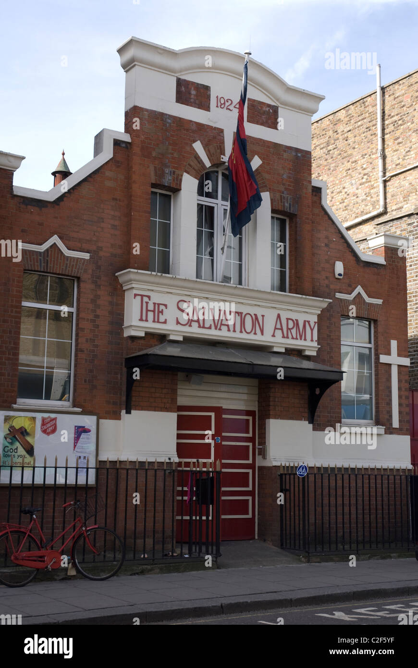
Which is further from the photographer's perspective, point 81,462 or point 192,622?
point 81,462

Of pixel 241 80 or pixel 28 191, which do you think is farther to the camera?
pixel 241 80

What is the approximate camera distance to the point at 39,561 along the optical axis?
32.4ft

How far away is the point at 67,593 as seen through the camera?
9.18m

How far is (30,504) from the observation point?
11.2m

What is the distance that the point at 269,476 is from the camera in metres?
13.7

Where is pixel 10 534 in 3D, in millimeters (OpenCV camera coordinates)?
(-2548, 2579, 9789)

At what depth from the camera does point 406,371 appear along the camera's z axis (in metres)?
16.0

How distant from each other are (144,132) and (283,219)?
3381 mm

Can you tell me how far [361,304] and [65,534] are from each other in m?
7.65

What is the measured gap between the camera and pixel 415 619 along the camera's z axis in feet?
26.8

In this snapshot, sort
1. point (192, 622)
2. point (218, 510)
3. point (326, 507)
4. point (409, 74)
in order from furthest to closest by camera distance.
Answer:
point (409, 74), point (326, 507), point (218, 510), point (192, 622)

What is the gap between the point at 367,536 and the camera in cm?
1466

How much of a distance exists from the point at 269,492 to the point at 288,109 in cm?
741

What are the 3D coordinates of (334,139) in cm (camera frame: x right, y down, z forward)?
(405, -628, 2456)

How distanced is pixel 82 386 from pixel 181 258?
2802mm

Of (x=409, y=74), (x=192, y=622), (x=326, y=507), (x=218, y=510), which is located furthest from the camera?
(x=409, y=74)

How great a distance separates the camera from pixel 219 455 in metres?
13.6

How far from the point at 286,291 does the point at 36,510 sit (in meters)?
6.81

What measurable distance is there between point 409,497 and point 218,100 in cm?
853

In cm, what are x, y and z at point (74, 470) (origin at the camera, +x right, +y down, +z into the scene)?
(-210, 213, 1188)

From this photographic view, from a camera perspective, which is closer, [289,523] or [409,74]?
[289,523]

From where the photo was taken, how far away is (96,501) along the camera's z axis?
1176cm
